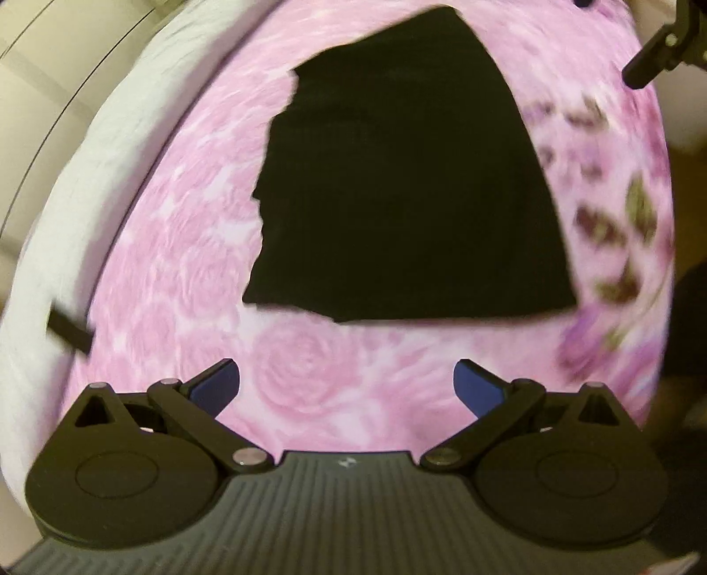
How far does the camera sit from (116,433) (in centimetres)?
6.3

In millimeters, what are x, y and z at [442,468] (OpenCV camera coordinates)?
(21, 41, 64)

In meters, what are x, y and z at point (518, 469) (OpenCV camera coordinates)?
(0.037, 0.041, 0.058)

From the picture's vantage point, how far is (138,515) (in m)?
0.041

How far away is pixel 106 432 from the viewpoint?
2.46 inches

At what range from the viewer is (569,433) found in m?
0.065

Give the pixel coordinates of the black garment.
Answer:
(407, 177)

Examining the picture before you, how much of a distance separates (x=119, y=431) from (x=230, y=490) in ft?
0.122

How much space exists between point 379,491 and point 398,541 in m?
0.014

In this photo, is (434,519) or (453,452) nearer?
(434,519)

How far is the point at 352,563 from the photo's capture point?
0.039m

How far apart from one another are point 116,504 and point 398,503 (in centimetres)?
5.8

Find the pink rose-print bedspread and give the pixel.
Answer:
(309,381)

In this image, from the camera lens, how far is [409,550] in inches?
1.64

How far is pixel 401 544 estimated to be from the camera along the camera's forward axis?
1.70 inches

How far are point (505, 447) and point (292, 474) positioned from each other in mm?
50

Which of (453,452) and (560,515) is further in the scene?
(453,452)

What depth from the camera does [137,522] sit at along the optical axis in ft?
0.129
